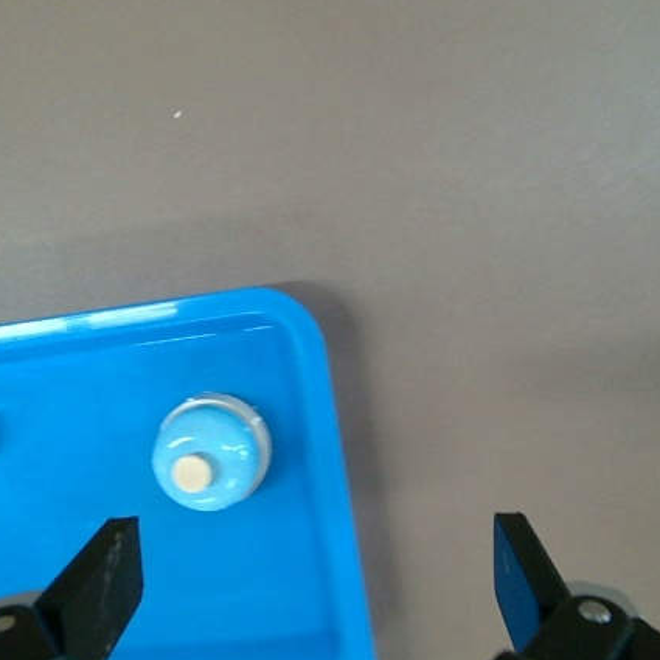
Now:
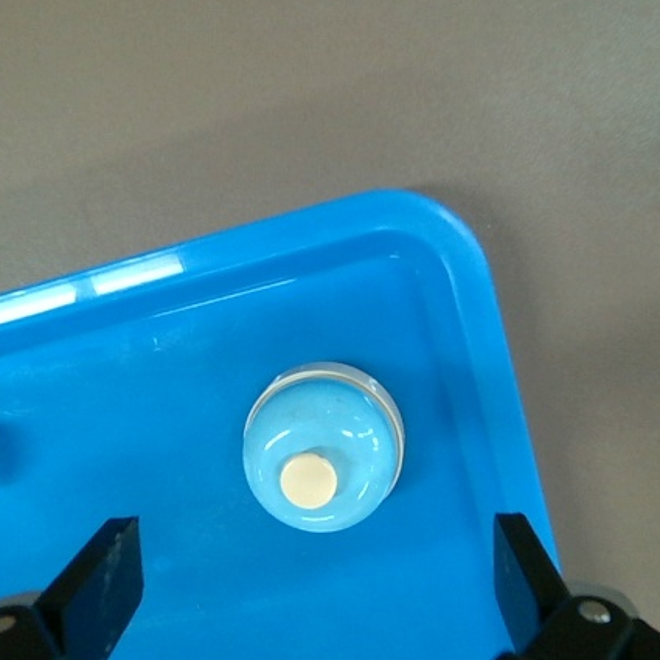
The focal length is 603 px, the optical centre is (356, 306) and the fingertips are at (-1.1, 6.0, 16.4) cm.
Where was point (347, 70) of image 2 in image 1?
[252, 199]
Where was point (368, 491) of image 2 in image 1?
[236, 486]
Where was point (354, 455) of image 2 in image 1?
[225, 461]
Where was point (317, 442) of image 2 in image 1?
[201, 449]
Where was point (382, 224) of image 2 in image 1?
[260, 309]
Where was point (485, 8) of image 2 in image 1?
[348, 171]
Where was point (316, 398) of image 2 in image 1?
[205, 419]
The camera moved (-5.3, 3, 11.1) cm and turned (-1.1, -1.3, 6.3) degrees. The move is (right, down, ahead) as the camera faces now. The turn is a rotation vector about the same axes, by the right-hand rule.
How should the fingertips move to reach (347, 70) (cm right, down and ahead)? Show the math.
Match in image 1: (252, 199)
Lens distortion: small
Corrected for the turn = (252, 199) rotated by (1.1, 1.3, -6.3) degrees = (254, 199)
Parallax in y = 199 - 70 = 129 px
Pixels from centre = 199 - 306 = -107 px
Depth = (focal length × move down - pixels from centre × move ahead) / parallax = (603 × 3 - (-107) × 11.1) / 129 = (1809 - (-1187.7)) / 129 = 2996.7 / 129 = 23.2 cm
Right of the camera = (x - centre x) × depth / focal length = (347 - 356) × 23.2 / 603 = -0.3 cm
Down from the camera = (y - centre y) × depth / focal length = (70 - 306) × 23.2 / 603 = -9.1 cm
Offset = (right, down, depth) - fingertips = (-0.3, -9.1, 23.2) - (-1.1, 6.0, 16.4) = (0.8, -15.1, 6.8) cm
Between the fingers? no
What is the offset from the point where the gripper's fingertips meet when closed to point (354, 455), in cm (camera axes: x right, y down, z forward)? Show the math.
Match in image 1: (225, 461)
Lens distortion: small
Corrected for the turn = (225, 461) rotated by (1.1, 1.3, -6.3) degrees = (257, 461)
Parallax in x = 257 - 354 = -97 px
Pixels from centre = 257 - 356 = -99 px
Depth = (focal length × move right - pixels from centre × move ahead) / parallax = (603 × (-5.3) - (-99) × 11.1) / (-97) = (-3195.9 - (-1098.9)) / (-97) = -2097 / (-97) = 21.6 cm
Right of the camera = (x - centre x) × depth / focal length = (354 - 356) × 21.6 / 603 = -0.1 cm
Down from the camera = (y - centre y) × depth / focal length = (455 - 306) × 21.6 / 603 = 5.3 cm
Offset = (right, down, depth) - fingertips = (-0.1, 5.3, 21.6) - (-1.1, 6.0, 16.4) = (1.0, -0.7, 5.2) cm
Between the fingers? no
